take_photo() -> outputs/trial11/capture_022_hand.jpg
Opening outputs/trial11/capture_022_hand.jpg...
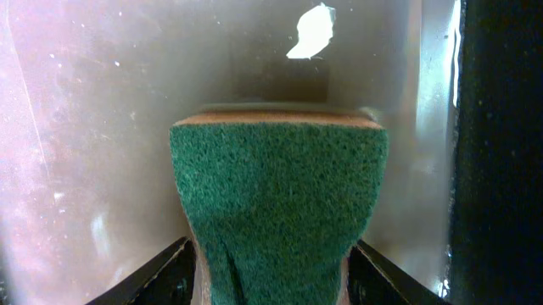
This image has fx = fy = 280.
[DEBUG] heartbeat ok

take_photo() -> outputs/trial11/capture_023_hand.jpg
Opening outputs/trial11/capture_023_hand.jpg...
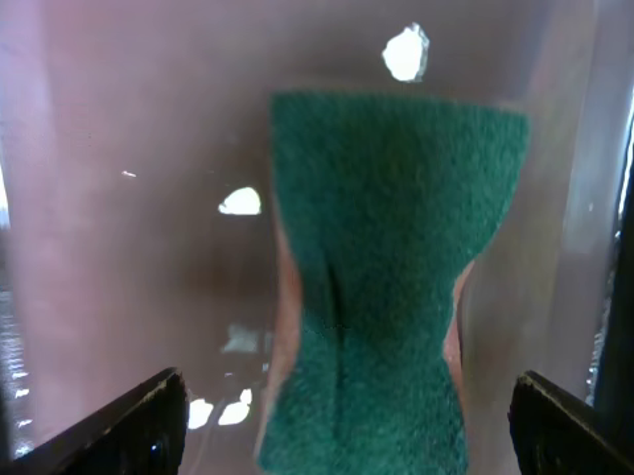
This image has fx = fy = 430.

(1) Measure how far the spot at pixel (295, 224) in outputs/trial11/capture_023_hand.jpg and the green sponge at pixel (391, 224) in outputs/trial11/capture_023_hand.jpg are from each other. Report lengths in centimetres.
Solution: 2.0 cm
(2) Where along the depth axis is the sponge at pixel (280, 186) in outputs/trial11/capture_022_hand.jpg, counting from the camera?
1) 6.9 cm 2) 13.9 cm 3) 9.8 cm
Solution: 1)
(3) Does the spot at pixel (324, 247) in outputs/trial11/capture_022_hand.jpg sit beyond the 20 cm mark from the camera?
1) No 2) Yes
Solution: 1)
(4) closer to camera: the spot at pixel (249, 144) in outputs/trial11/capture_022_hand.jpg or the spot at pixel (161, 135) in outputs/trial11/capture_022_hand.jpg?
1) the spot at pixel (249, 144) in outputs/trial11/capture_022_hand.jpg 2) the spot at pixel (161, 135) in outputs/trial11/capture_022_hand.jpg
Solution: 1)
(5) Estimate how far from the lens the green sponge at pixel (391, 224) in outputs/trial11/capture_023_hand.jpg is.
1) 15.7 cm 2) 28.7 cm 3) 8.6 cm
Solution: 3)
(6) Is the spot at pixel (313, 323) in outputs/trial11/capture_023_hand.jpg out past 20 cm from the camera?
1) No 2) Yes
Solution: 1)
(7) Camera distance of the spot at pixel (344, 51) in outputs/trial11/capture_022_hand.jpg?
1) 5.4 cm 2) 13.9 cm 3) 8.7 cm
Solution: 3)
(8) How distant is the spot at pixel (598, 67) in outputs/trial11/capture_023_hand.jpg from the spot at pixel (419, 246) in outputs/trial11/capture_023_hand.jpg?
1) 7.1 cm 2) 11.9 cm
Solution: 1)
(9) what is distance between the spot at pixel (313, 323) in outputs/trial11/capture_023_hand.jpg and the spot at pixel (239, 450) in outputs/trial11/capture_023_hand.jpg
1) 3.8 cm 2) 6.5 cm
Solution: 2)
